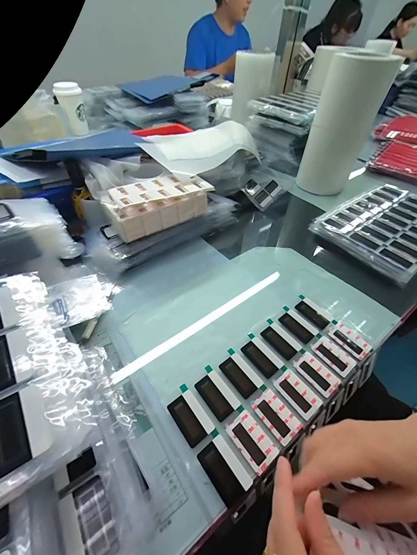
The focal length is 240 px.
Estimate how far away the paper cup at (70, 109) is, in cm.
87.6
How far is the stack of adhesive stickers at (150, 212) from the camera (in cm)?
47.6
